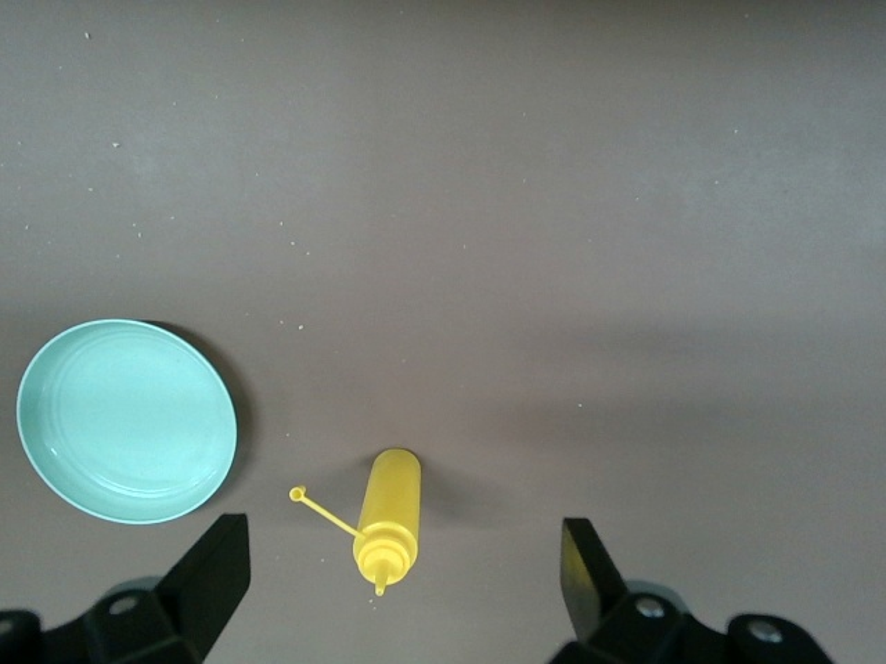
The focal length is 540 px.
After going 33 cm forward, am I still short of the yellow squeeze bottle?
Nope.
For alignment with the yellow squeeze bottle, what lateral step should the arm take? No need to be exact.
Left by 3 cm.
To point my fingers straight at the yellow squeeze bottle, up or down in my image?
Down.
